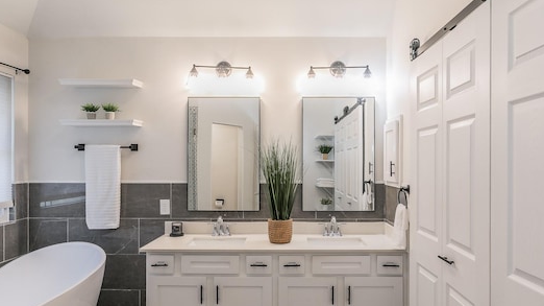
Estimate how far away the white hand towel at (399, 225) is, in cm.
249.2
